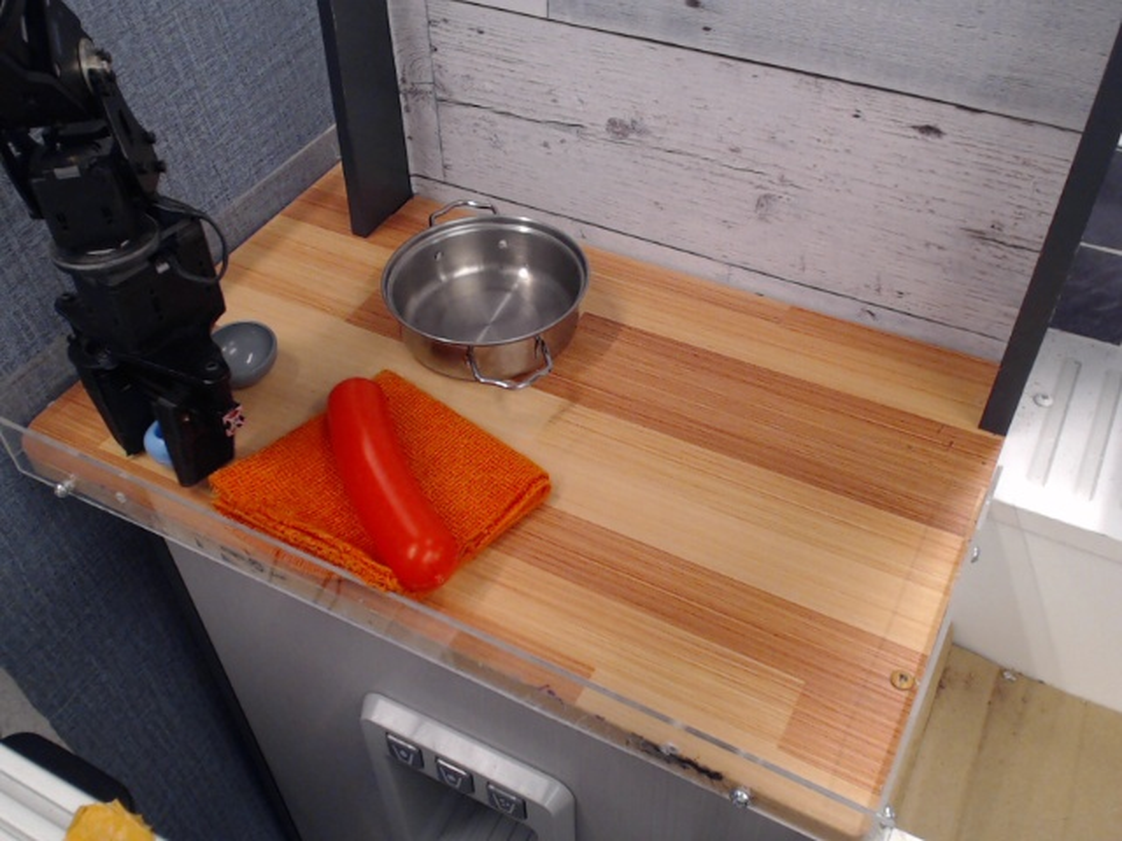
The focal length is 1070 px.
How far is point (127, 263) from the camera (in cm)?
39.8
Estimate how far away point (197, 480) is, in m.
0.45
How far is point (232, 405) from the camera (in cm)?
42.5
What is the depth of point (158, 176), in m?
0.42
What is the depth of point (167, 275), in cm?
42.1
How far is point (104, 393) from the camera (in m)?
0.46
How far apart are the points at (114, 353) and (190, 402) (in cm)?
3.6
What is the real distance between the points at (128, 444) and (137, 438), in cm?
0.5
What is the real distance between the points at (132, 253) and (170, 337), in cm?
4.5
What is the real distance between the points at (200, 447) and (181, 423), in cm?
2.7
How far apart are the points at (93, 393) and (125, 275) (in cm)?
7.7
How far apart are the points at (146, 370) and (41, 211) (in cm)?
7.8
